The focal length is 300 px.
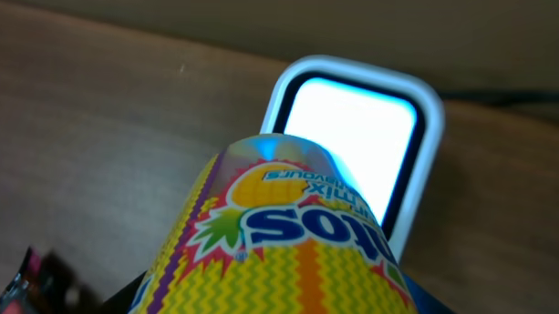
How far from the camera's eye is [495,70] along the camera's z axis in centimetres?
22.2

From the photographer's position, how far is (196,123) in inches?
10.17

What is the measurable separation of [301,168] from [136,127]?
8.83 inches

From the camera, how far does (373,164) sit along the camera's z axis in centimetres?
15.3

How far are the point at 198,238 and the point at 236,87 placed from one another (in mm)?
221

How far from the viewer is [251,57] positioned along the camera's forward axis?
0.916 feet

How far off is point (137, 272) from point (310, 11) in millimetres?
239

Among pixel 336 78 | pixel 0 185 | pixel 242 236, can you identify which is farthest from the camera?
pixel 0 185

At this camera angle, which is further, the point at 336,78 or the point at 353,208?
the point at 336,78

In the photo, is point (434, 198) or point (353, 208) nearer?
point (353, 208)

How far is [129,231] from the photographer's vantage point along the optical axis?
0.23 metres

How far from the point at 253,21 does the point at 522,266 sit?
27.5cm

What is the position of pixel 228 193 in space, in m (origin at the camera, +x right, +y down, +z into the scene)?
(-0.013, 0.009, 0.076)

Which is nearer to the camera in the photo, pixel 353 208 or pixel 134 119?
pixel 353 208

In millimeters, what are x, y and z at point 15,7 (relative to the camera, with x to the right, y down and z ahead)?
(-305, -173, 334)

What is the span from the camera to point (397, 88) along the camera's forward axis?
154mm

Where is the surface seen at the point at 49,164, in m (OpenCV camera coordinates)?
(-0.203, 0.006, 0.256)

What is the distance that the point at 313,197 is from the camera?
72 mm

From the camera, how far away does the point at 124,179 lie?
0.24 meters

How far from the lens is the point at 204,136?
0.25m

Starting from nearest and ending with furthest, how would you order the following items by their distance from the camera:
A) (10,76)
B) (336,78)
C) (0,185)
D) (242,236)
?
(242,236)
(336,78)
(0,185)
(10,76)

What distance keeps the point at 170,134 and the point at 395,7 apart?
0.658ft

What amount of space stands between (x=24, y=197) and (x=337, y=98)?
271 mm
